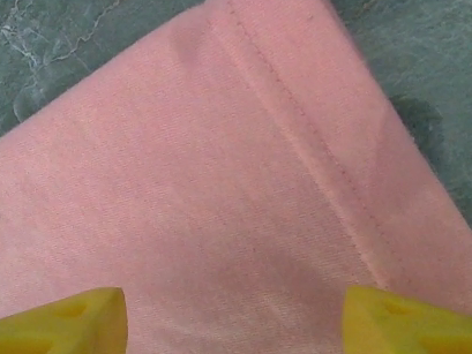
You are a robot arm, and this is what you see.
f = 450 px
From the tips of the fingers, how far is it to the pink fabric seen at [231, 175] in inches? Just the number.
1.2
